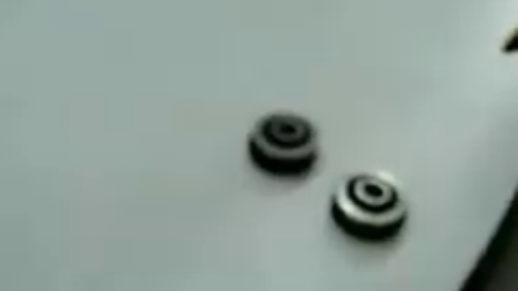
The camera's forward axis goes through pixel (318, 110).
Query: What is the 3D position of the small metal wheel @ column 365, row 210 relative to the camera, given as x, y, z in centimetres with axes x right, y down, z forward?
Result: (2.2, 5.6, 24.7)
